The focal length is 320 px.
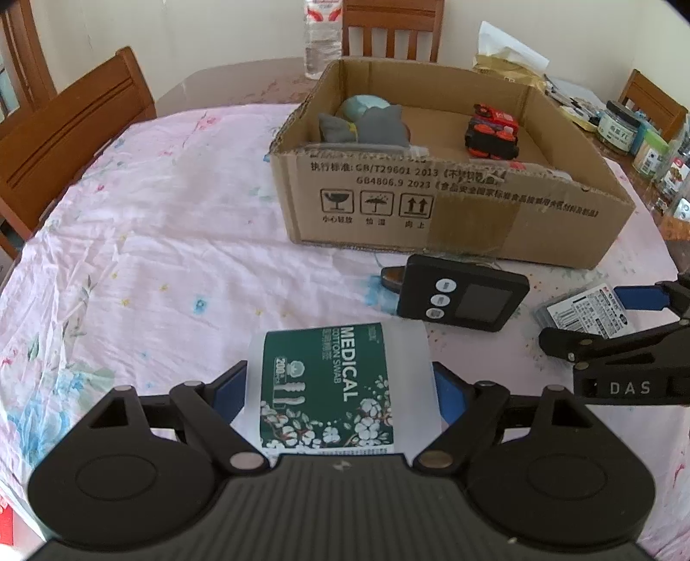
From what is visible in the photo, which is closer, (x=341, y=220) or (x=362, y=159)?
(x=362, y=159)

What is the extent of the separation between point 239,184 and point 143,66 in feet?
4.886

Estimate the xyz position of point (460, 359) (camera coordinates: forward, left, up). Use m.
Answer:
(0.177, -0.070, -0.041)

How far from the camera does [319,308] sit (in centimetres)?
19.9

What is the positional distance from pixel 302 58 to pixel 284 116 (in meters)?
0.319

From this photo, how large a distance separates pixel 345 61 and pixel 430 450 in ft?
1.278

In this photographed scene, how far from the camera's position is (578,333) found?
5.64 inches

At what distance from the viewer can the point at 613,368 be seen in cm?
9.7

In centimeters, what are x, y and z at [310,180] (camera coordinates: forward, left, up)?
(17.9, 1.8, 6.3)

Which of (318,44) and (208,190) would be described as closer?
(208,190)

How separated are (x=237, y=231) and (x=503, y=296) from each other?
0.632 ft

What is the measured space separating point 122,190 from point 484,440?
0.379m

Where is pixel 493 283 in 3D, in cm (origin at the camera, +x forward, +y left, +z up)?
(15.3, -7.8, 0.3)

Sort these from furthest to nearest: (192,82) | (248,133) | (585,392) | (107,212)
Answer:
(192,82), (248,133), (107,212), (585,392)

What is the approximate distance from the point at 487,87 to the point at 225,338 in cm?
38.9

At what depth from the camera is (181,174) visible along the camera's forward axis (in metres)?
0.286

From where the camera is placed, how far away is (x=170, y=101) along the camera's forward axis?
0.450 meters

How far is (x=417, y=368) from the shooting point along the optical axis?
126 mm

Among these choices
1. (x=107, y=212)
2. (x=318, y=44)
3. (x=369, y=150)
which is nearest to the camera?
(x=369, y=150)

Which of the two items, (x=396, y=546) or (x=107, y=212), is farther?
(x=107, y=212)

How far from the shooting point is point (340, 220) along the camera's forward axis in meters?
0.203

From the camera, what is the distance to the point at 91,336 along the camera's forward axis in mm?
184

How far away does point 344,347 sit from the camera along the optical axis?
13.1cm
